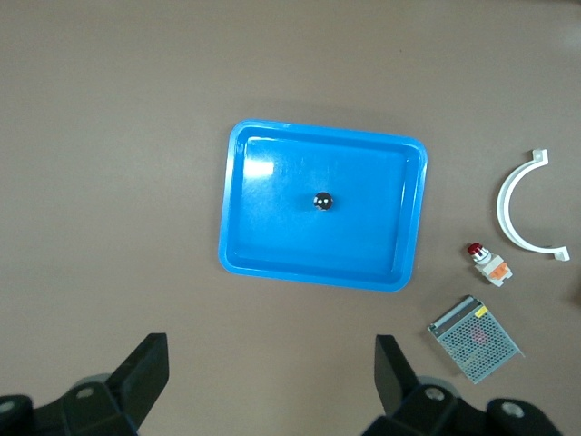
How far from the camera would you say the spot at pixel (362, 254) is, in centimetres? 62.9 cm
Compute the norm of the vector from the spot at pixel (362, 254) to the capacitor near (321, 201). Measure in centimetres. 13.3 cm
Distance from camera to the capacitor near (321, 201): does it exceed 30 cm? yes
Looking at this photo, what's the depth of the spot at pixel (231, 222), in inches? 24.0 in
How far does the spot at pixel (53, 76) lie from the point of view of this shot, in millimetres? 612 mm
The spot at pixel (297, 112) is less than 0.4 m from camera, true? no
